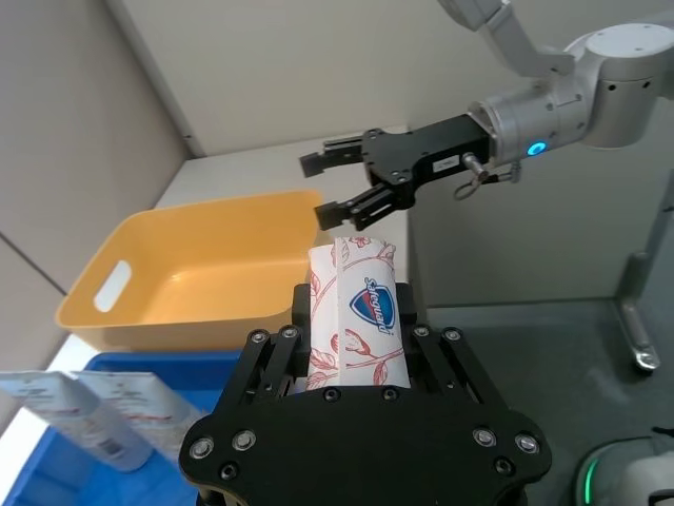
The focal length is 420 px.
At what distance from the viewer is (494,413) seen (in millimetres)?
113

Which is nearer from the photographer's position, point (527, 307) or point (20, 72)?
point (20, 72)

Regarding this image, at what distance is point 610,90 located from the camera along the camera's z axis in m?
0.30

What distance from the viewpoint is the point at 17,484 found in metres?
0.35

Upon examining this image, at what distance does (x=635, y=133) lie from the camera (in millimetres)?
316

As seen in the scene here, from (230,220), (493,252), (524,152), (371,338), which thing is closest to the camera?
(371,338)

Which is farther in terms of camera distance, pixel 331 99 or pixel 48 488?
pixel 331 99

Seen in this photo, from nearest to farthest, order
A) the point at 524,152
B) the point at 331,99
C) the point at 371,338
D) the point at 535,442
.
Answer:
the point at 535,442 → the point at 371,338 → the point at 524,152 → the point at 331,99

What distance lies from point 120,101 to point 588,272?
1207mm

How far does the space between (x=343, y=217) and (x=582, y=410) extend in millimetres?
1135

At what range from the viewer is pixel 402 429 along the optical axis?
0.11 m

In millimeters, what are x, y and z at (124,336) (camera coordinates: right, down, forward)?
(-217, 85, 423)

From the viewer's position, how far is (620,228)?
102.7 centimetres

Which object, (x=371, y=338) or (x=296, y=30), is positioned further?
(x=296, y=30)

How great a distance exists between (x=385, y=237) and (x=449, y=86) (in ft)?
1.18

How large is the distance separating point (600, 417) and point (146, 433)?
1.18 metres

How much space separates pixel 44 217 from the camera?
558 mm

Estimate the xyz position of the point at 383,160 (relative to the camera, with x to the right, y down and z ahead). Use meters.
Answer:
(0.037, -0.073, 0.324)

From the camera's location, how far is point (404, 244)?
565 mm

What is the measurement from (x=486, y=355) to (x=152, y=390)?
1.19 meters

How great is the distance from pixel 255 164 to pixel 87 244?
34.3cm

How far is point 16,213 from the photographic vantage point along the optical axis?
0.52 meters

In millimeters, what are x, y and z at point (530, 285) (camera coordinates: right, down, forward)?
(565, 91, 1201)
